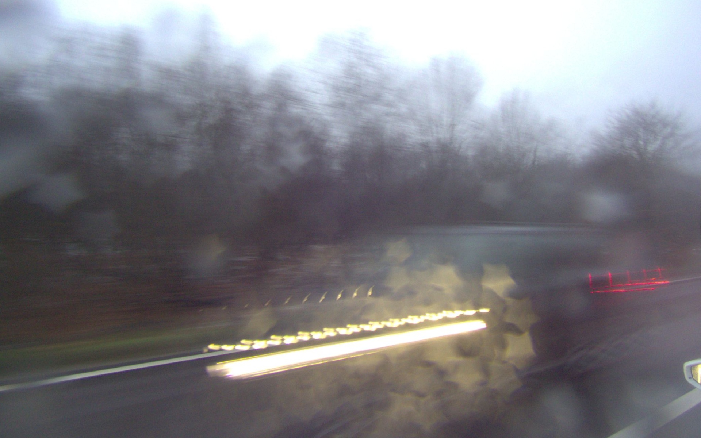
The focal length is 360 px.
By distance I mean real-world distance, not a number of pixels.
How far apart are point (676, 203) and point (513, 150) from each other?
1402cm

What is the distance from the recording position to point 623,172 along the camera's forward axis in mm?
26808

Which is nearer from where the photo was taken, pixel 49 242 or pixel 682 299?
pixel 682 299

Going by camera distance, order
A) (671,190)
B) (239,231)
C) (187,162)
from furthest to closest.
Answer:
(671,190)
(239,231)
(187,162)

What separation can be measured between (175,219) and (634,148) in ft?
104

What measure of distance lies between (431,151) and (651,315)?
571 inches

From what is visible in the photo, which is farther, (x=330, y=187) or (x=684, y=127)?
(x=684, y=127)

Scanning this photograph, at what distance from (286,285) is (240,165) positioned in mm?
7272

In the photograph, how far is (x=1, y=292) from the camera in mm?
7149

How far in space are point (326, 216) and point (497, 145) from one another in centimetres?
1158

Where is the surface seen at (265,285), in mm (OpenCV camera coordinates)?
(-3906, 2754, 16002)

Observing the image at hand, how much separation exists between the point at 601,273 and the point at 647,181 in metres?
31.7

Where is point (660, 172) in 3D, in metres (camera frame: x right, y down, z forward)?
(22.09, -3.39, 25.88)

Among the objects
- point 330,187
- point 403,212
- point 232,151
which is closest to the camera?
point 232,151

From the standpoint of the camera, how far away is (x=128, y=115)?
8.06 metres

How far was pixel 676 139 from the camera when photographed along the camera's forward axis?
2610cm

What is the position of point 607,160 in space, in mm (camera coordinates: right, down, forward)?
(19235, -4492, 27189)

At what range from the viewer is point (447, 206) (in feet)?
67.9

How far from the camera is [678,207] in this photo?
79.7 ft

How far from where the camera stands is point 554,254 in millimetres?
4535

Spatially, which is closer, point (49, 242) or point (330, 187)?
point (49, 242)

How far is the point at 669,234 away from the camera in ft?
89.2

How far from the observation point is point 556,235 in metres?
4.20
